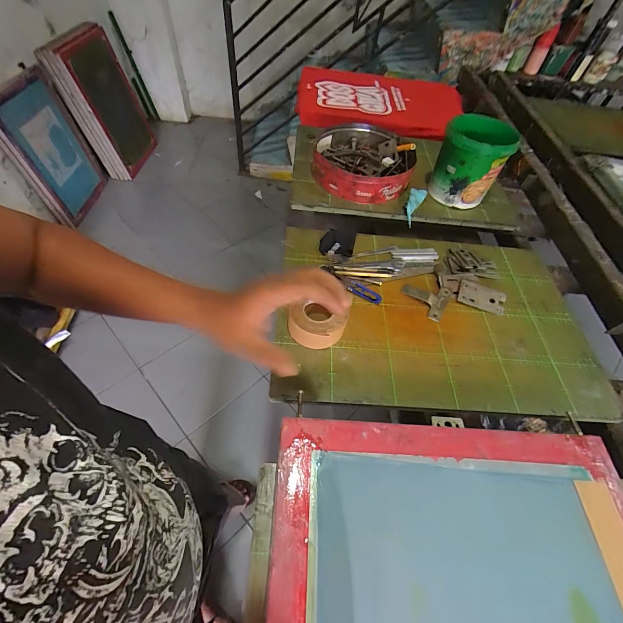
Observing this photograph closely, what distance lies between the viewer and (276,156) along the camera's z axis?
2240 millimetres

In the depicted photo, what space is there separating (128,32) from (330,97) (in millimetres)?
1881

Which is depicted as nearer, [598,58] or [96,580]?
[96,580]

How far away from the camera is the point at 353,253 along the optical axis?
2.196ft

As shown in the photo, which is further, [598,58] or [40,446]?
[598,58]

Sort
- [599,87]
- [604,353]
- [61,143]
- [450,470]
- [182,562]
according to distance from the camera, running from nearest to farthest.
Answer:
[182,562] < [450,470] < [604,353] < [61,143] < [599,87]

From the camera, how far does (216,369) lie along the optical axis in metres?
1.477

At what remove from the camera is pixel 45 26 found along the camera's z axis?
1.567m

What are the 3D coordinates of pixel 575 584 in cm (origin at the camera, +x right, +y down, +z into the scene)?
(30.0, 31.0, 35.6)

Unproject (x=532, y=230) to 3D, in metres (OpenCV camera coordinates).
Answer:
(0.588, -0.215, 0.833)

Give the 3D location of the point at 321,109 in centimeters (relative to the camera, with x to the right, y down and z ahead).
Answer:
(3.3, -69.7, 107.9)

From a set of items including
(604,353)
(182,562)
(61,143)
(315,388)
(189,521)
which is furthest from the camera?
(61,143)

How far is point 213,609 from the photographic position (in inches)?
39.14

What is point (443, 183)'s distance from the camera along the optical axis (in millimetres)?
772

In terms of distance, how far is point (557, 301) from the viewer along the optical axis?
0.647 m

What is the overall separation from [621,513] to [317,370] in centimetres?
44.3

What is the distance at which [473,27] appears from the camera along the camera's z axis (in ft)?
6.498

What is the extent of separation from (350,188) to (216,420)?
110.5cm

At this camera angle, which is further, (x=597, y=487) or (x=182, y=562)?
(x=597, y=487)

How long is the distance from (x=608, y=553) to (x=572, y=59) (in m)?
2.413

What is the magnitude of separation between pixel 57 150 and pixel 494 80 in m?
2.046

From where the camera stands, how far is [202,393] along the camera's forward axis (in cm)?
143.8

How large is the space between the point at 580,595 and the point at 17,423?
1.839 ft
